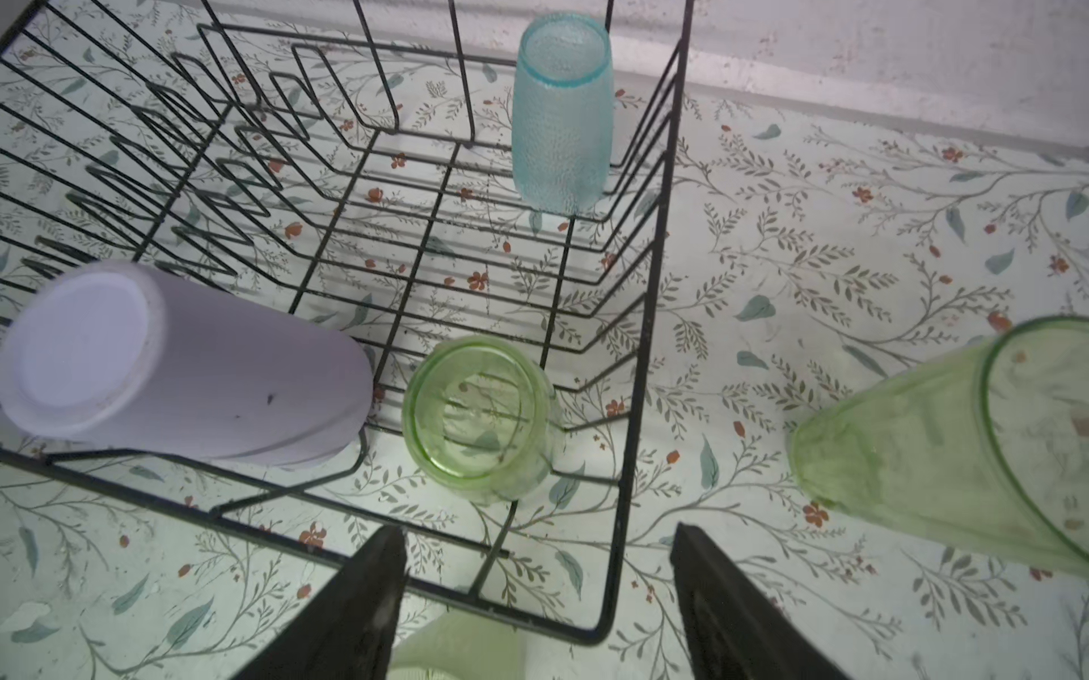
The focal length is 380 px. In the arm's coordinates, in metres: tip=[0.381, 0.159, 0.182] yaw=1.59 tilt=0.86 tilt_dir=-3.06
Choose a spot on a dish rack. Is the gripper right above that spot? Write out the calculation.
Dish rack: pixel (274, 175)
Where the gripper would land: (554, 516)
Gap right in the picture ≈ -0.254 m
Gap up in the picture ≈ 0.268 m
Picture right, in the arm's axes = (cos(yaw), sin(yaw)) = (cos(1.59), sin(1.59)) = (-0.019, 1.000)
Picture up, in the arm's axes = (-sin(yaw), cos(yaw)) = (-1.000, -0.019)
Move = gap right · picture right + gap up · picture up = -0.254 · (-0.019, 1.000) + 0.268 · (-1.000, -0.019) = (-0.263, -0.259) m
Target = tip + move = (0.381, 0.159) + (-0.263, -0.259) = (0.118, -0.100) m
Length of the move = √((-0.263)² + (-0.259)²) = 0.369 m
Lined up (within 0.02 m)? 0.369 ≥ 0.02, so no
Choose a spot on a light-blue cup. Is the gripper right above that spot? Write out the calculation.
Light-blue cup: pixel (561, 135)
Where the gripper would land: (554, 516)
Gap right in the picture ≈ 0.010 m
Gap up in the picture ≈ 0.205 m
Picture right, in the arm's axes = (cos(yaw), sin(yaw)) = (cos(1.59), sin(1.59)) = (-0.019, 1.000)
Picture up, in the arm's axes = (-sin(yaw), cos(yaw)) = (-1.000, -0.019)
Move = gap right · picture right + gap up · picture up = 0.010 · (-0.019, 1.000) + 0.205 · (-1.000, -0.019) = (-0.205, 0.006) m
Target = tip + move = (0.381, 0.159) + (-0.205, 0.006) = (0.176, 0.165) m
Length of the move = √((-0.205)² + 0.006²) = 0.205 m
Lined up (within 0.02 m)? 0.205 ≥ 0.02, so no
